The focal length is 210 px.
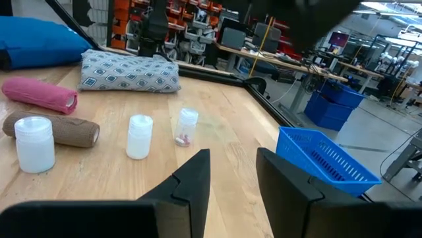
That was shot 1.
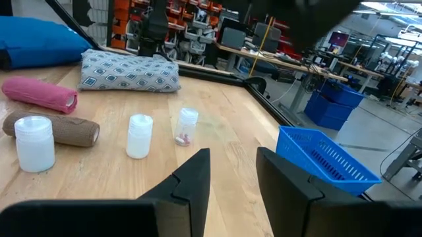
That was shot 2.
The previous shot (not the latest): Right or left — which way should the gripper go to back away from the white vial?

right

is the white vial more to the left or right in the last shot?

left

